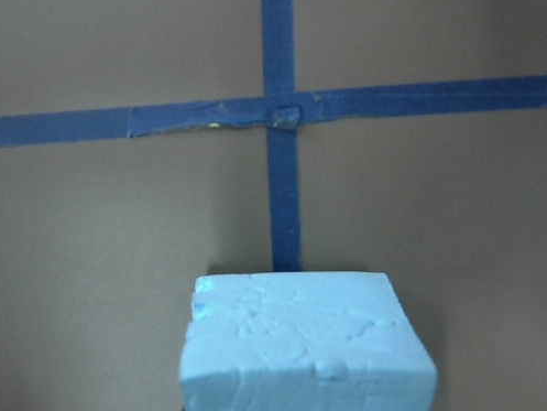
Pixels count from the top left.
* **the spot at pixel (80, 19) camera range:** 6.5 in
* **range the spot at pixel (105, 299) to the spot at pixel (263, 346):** 3.1 in
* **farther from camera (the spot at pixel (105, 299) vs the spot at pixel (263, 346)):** the spot at pixel (105, 299)
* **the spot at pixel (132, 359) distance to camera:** 7.0 in
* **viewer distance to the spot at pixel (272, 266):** 6.8 in
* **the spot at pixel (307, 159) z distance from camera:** 6.6 in
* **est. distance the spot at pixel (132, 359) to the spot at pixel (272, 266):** 2.4 in
